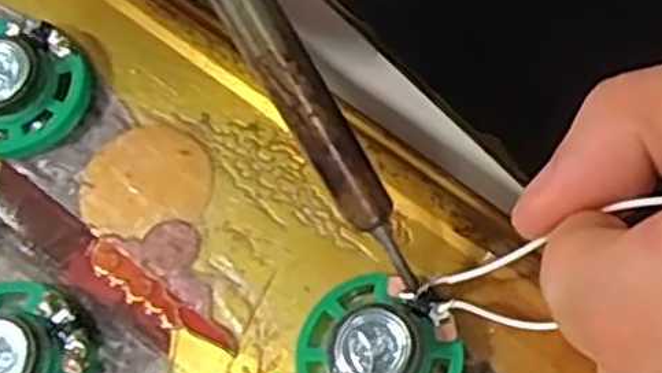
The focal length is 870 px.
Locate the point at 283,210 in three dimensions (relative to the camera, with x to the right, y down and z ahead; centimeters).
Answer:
(-0.8, 0.5, 16.4)

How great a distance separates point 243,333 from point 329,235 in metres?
0.023

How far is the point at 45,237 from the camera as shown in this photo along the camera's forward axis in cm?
17.0

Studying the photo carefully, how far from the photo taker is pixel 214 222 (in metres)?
0.165

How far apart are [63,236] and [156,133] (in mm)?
25

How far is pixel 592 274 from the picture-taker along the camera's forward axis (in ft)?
0.333

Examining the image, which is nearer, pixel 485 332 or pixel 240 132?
pixel 485 332

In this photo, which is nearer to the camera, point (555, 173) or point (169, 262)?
point (555, 173)

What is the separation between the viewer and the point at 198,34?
18.0 centimetres

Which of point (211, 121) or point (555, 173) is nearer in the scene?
point (555, 173)

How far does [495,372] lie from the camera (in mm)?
143

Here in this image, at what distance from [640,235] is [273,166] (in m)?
0.085

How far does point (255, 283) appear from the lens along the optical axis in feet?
0.521

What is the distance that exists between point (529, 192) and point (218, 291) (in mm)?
59

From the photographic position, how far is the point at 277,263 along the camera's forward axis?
0.159 metres

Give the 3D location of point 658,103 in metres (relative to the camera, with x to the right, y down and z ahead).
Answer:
(0.049, -0.013, 0.126)

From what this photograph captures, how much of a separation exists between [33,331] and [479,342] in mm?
75

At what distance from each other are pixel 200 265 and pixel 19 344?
3.1 cm

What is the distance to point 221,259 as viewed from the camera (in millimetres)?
162

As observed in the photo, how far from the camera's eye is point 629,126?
0.126 metres

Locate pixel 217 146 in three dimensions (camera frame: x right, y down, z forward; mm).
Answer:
(-21, -7, 171)
